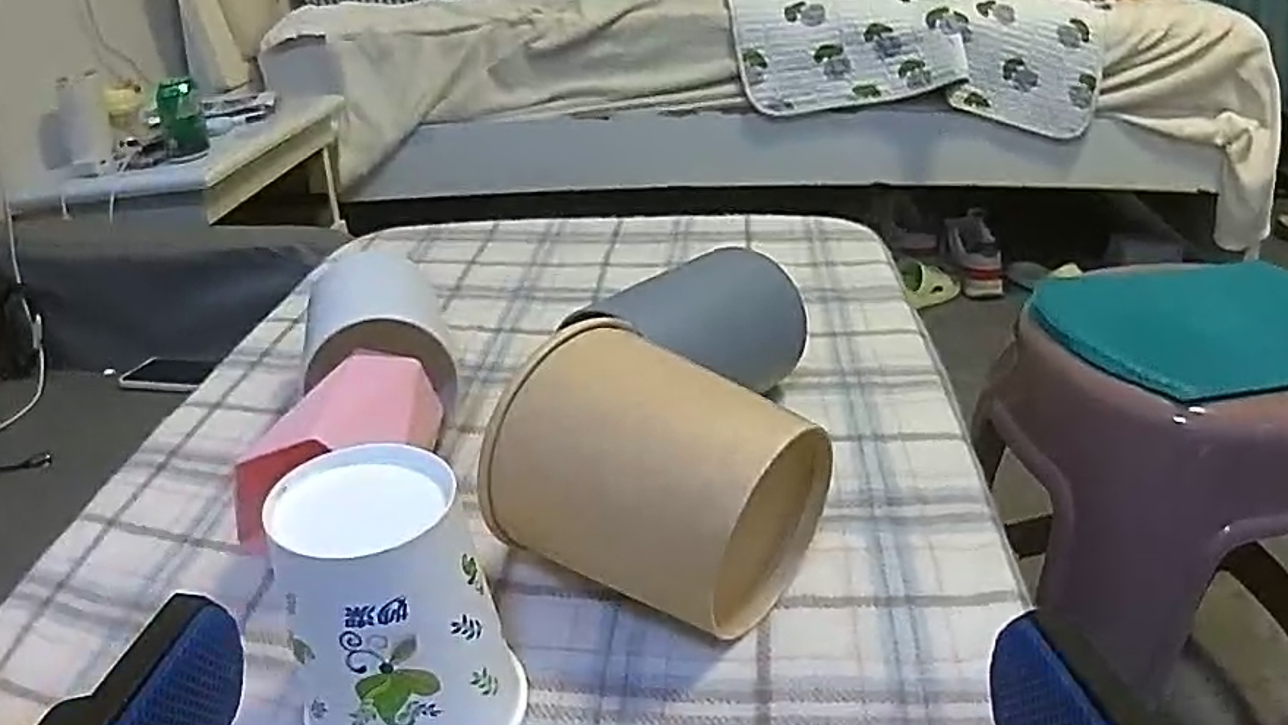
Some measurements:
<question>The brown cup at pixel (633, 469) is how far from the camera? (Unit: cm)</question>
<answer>27 cm</answer>
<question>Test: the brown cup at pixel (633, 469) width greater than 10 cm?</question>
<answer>No</answer>
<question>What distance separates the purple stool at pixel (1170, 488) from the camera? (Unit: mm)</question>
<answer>477 mm</answer>
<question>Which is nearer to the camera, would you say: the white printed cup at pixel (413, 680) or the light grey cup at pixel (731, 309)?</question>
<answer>The white printed cup</answer>
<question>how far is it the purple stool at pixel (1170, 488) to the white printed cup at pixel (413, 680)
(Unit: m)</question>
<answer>0.47 m</answer>
